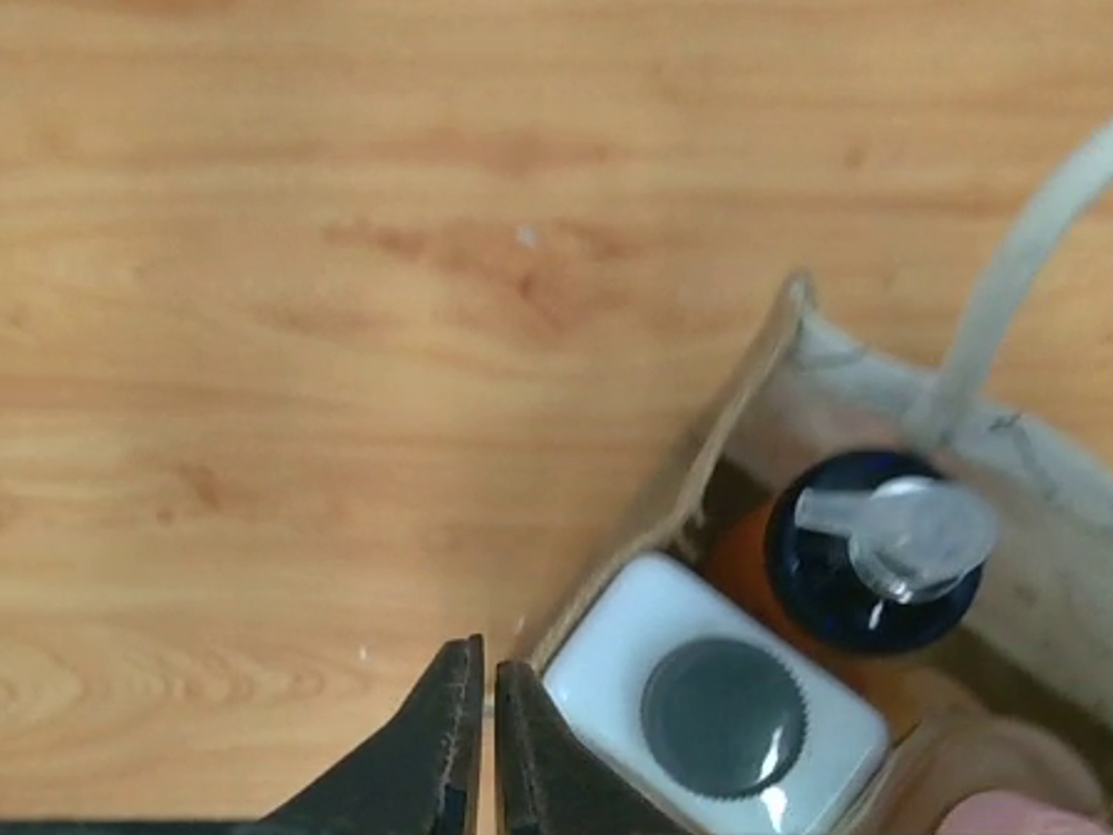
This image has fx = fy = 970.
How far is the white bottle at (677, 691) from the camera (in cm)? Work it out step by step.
True size ≈ 7.3 cm
Edges: (581, 620), (841, 812)
Size in pixels = √((841 - 581)² + (812 - 620)²) = 323 px
Depth = focal length · true size / size in pixels = 970 · 7.3 / 323 = 21.9 cm
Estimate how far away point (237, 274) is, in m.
0.411
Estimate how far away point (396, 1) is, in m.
0.414
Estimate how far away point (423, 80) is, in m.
0.410
